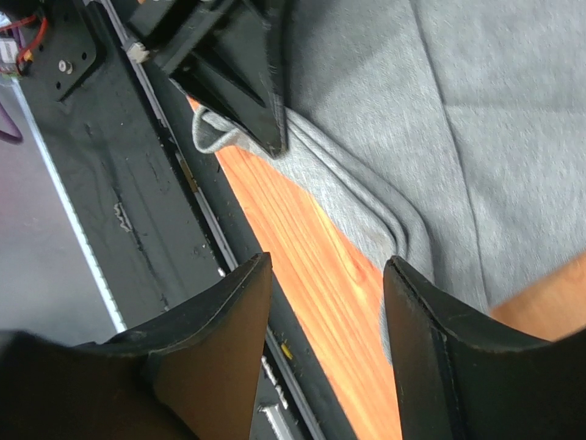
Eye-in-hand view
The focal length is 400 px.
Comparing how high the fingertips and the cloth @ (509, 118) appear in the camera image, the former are lower.
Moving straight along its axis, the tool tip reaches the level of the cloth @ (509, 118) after 9.6cm.
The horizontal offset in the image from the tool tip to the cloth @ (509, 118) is 10.0cm to the right.
